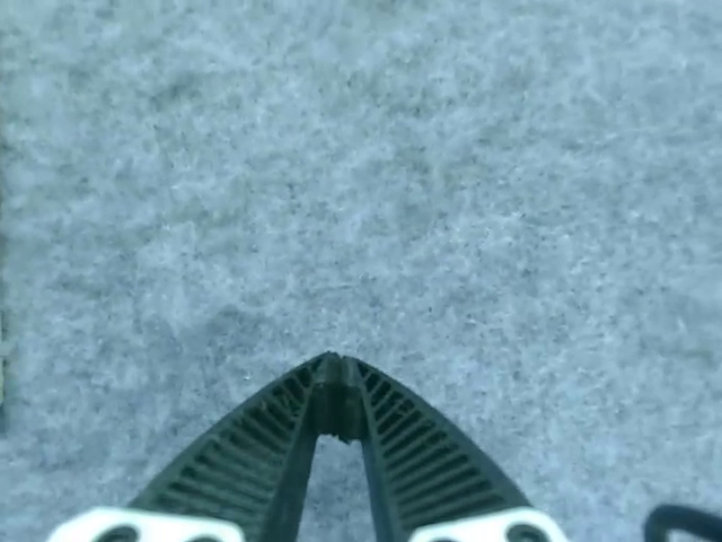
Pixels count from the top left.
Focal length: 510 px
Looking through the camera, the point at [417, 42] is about 15 cm away.
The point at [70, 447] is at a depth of 14 cm.
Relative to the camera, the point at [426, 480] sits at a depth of 9 cm.
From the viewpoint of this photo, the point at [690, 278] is 13 cm away.
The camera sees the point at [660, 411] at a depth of 13 cm.
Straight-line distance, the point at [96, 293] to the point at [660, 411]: 15 cm.
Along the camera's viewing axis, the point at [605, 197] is 14 cm out.
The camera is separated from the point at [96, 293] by 14 cm.
